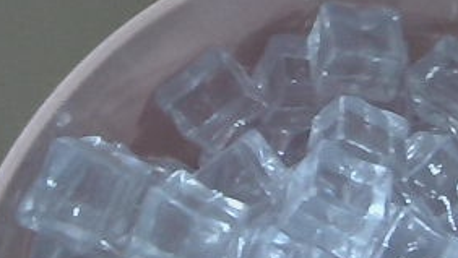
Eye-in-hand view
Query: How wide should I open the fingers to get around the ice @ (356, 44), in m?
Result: 0.029 meters
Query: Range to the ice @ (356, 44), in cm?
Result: 21.8 centimeters
